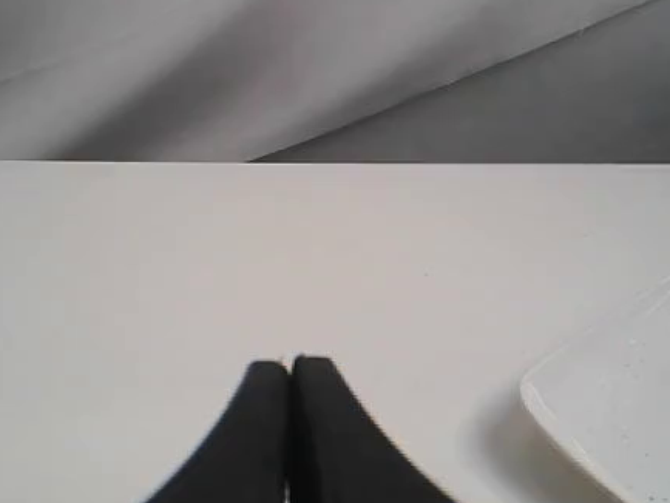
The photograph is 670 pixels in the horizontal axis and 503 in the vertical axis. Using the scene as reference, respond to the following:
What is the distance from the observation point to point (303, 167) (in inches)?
27.02

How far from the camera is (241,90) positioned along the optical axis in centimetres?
86.5

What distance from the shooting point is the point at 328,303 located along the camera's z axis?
1.630 ft

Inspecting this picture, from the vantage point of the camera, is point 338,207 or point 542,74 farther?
point 542,74

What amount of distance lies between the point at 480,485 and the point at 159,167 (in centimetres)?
42.4

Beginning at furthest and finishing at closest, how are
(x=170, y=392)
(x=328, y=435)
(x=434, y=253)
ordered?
(x=434, y=253) > (x=170, y=392) > (x=328, y=435)

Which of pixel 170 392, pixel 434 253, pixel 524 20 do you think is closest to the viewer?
pixel 170 392

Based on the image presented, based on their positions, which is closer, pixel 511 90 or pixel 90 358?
pixel 90 358

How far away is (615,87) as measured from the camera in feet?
2.996

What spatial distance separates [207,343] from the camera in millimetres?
454

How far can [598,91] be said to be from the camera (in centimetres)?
91.4

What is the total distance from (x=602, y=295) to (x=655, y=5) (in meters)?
0.485

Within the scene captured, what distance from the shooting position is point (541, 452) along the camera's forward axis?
39.1 centimetres

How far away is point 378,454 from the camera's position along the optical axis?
87 mm

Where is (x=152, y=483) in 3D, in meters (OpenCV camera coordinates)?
(-0.087, 0.110, 0.359)

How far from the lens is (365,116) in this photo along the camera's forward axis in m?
0.896

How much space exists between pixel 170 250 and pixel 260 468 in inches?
18.83

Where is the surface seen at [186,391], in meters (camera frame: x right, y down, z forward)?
(-0.082, 0.077, 0.416)

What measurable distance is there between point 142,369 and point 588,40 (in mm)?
669

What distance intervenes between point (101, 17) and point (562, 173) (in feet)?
1.643

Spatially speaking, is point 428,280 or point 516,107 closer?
point 428,280

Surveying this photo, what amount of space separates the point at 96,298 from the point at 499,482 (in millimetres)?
274

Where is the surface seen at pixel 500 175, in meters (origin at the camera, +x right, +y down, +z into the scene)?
(0.146, -0.068, 0.685)
